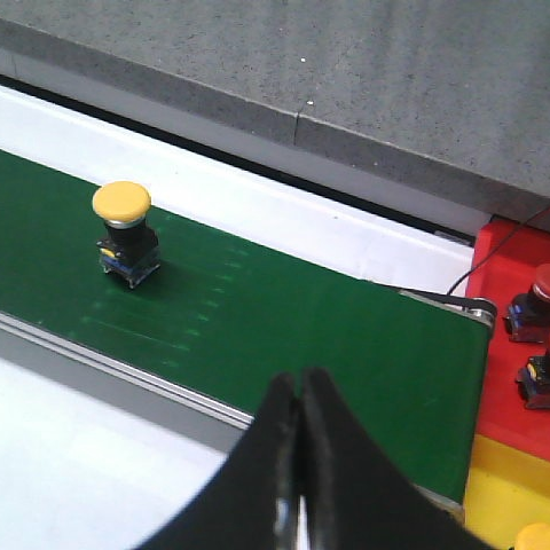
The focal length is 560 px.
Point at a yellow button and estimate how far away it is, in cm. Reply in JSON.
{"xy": [120, 201], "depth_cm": 38.1}
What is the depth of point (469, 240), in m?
0.613
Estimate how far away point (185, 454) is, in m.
0.420
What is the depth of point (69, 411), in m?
0.430
